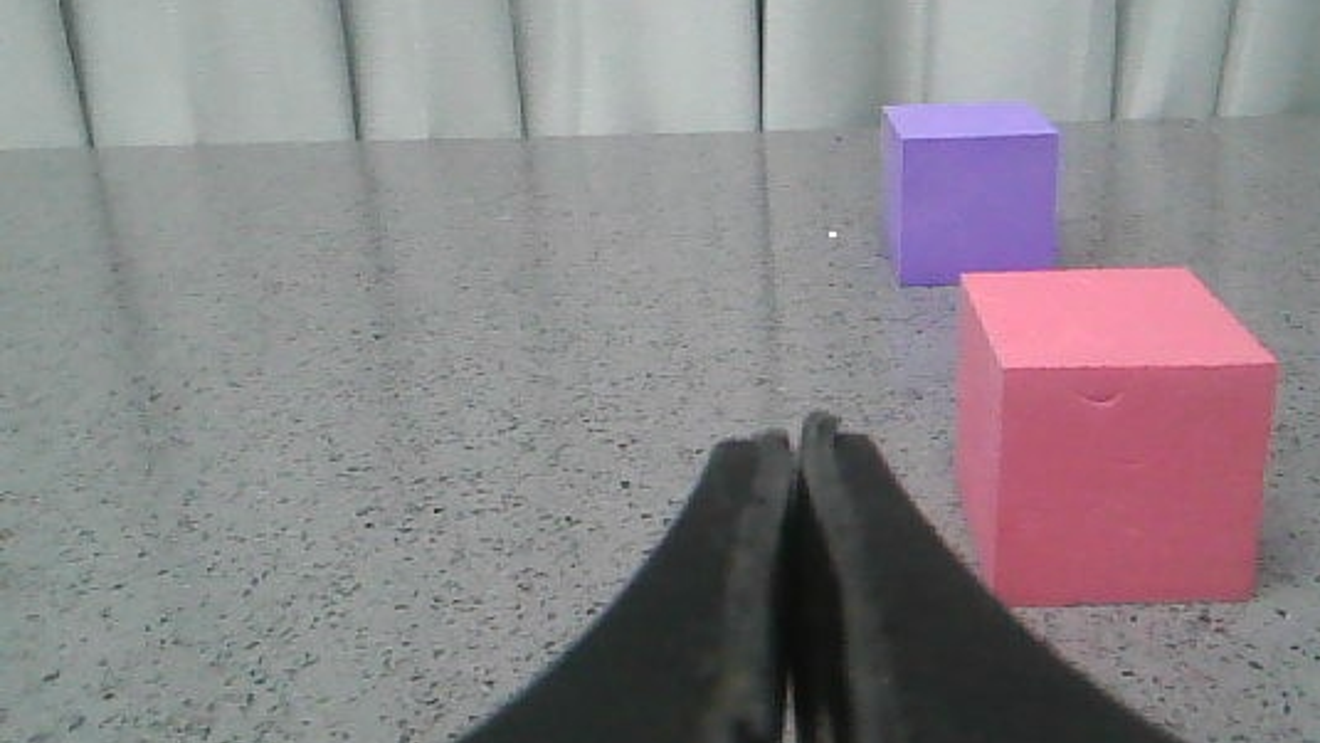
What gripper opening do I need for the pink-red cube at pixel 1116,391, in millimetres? It's about 74 mm across.
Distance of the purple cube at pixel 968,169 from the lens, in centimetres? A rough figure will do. 46 cm from the camera.
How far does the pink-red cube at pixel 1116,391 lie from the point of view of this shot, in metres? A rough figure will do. Estimated at 0.26 m.
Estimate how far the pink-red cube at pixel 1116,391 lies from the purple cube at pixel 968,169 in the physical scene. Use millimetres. Best guess: 207 mm.
